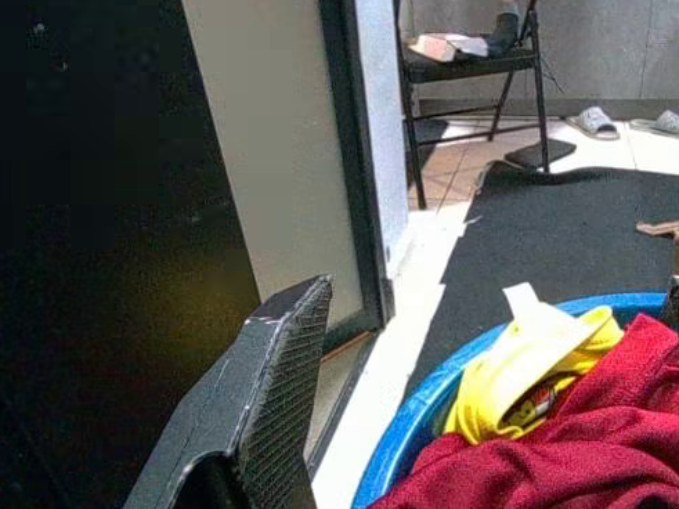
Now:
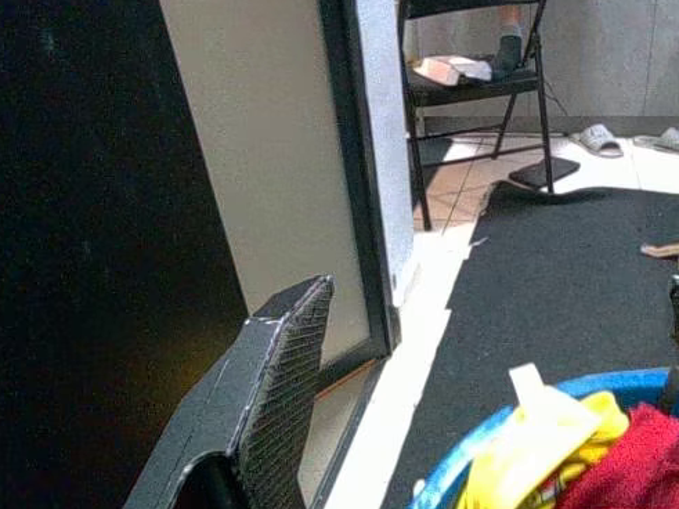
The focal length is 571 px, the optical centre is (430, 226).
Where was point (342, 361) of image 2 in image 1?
[335, 331]
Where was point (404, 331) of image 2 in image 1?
[398, 305]
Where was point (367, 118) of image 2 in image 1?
[361, 83]
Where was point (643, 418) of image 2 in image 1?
[640, 326]
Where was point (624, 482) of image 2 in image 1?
[621, 384]
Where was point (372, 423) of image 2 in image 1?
[365, 393]
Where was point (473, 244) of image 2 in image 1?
[468, 222]
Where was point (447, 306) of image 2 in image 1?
[441, 281]
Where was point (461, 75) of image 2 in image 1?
[457, 51]
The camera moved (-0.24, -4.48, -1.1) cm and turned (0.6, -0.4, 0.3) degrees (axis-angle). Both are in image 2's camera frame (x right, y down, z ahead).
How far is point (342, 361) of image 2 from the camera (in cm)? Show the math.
Match in image 1: (335, 331)
Lens distortion: small
With the camera's turn undone = (335, 331) rotated by (-0.6, 0.4, -0.3) degrees = (339, 338)
Disparity in y = 338 - 361 = -23 px
Pixels from centre = 338 - 226 = 112 px
Depth = (focal length · move down - pixels from centre · move ahead) / disparity = (571 · (-4.48) - 112 · (-1.1)) / (-23) = (-2558.08 - (-123.2)) / (-23) = -2434.88 / (-23) = 105.9 cm
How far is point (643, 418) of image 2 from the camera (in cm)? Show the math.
Match in image 1: (640, 326)
Lens distortion: small
With the camera's turn undone = (640, 326) rotated by (-0.6, 0.4, -0.3) degrees = (645, 331)
Disparity in y = 331 - 418 = -87 px
Pixels from centre = 331 - 226 = 105 px
Depth = (focal length · move down - pixels from centre · move ahead) / disparity = (571 · (-4.48) - 105 · (-1.1)) / (-87) = (-2558.08 - (-115.5)) / (-87) = -2442.58 / (-87) = 28.1 cm
